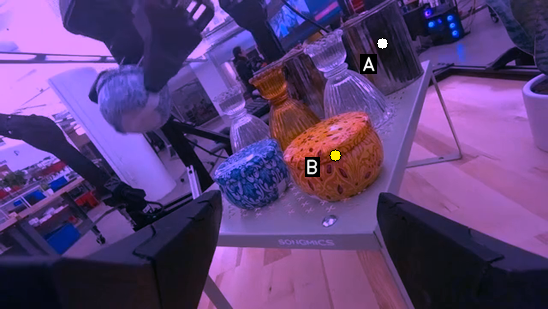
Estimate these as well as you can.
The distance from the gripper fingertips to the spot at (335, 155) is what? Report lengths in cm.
Approximately 8.1 cm.
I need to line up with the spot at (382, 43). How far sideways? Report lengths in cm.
Right 11.7 cm.
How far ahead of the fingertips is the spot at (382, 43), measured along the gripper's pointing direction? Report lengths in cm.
Approximately 25.2 cm.
